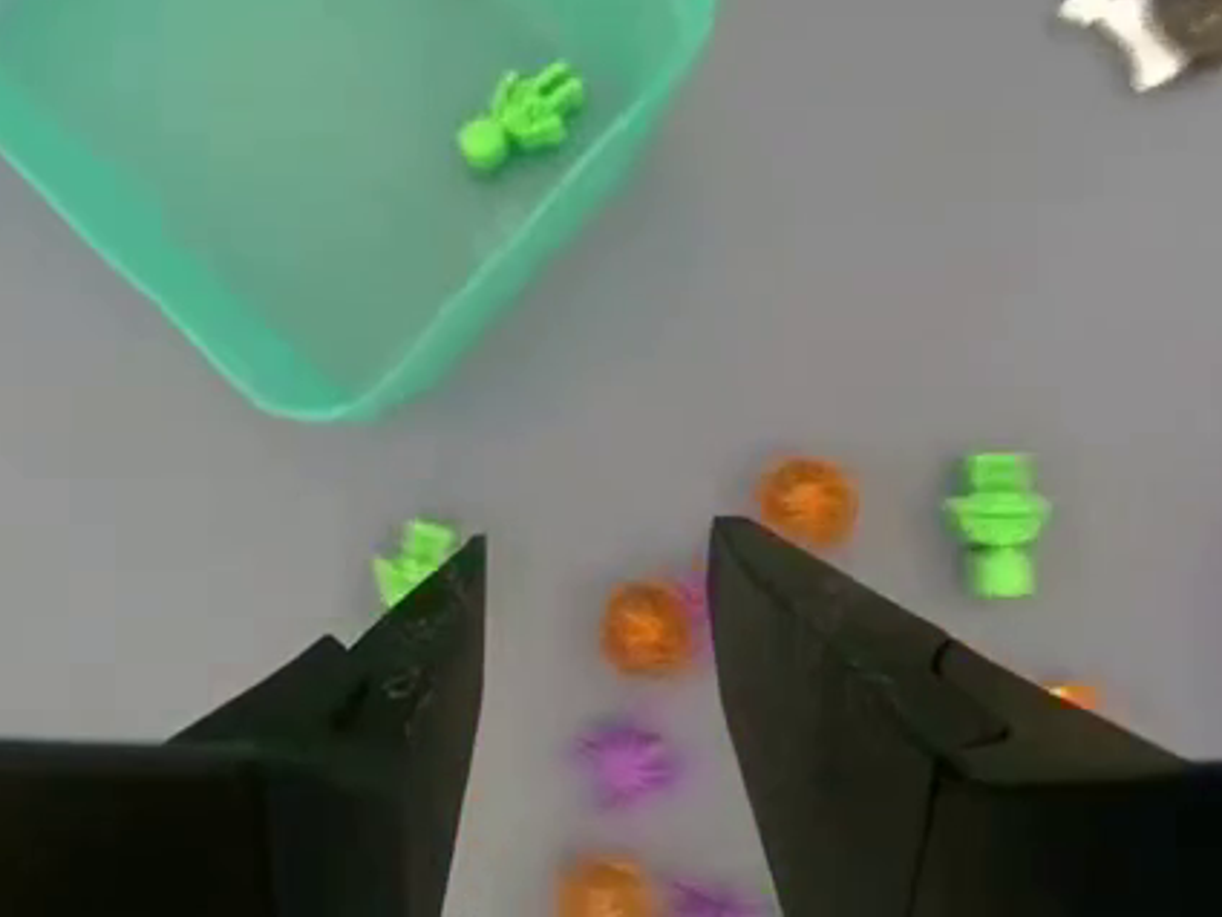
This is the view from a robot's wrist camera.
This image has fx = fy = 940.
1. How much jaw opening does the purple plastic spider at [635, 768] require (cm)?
The real width of the purple plastic spider at [635, 768] is roughly 1.9 centimeters.
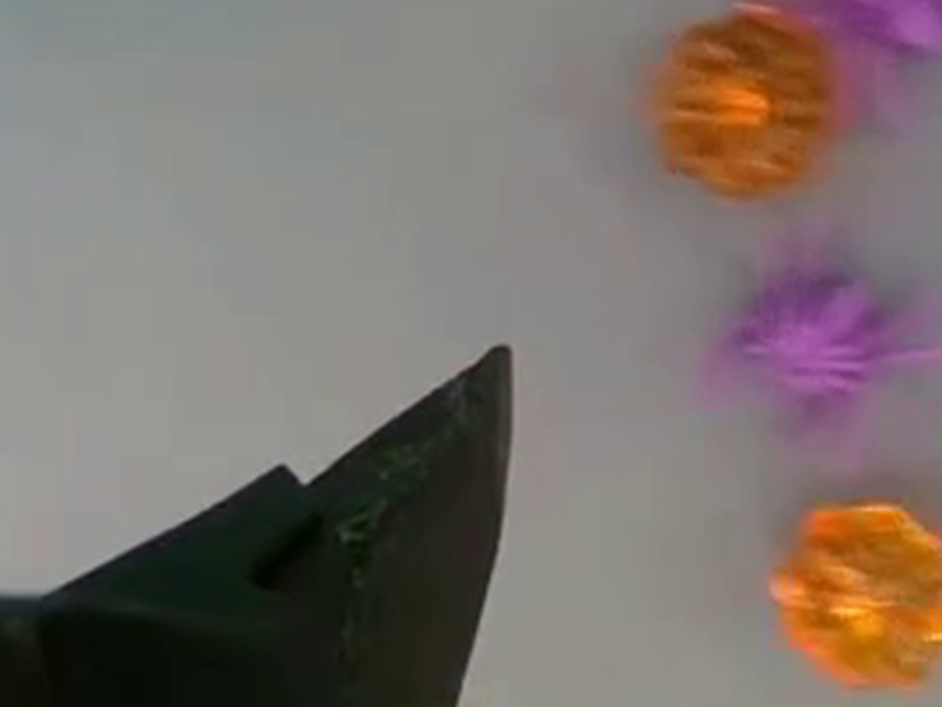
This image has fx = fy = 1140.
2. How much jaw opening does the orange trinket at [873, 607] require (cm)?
The real width of the orange trinket at [873, 607] is roughly 2.4 centimeters.
